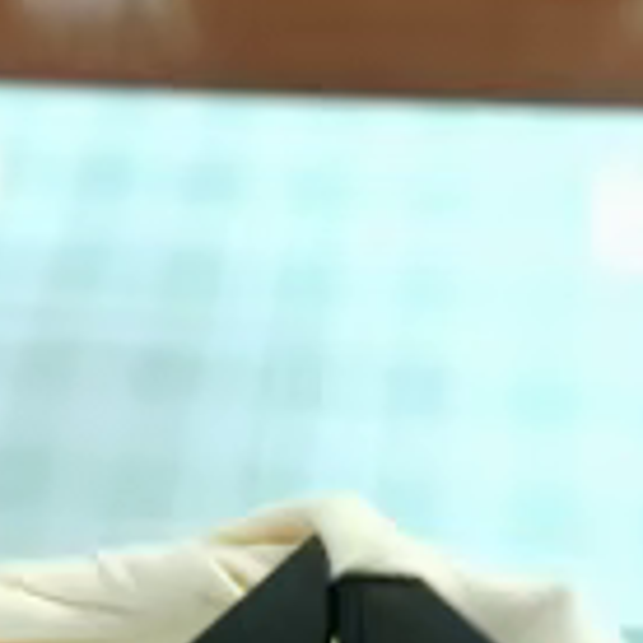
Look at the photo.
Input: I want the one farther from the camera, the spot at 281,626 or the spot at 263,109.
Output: the spot at 263,109
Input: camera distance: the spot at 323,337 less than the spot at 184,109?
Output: yes
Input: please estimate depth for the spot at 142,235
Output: Approximately 0.735m.
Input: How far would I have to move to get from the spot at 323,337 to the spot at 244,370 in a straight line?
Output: I'd say 0.055m.
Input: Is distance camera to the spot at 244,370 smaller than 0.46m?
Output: no
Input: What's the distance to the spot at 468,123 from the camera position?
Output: 0.759m.
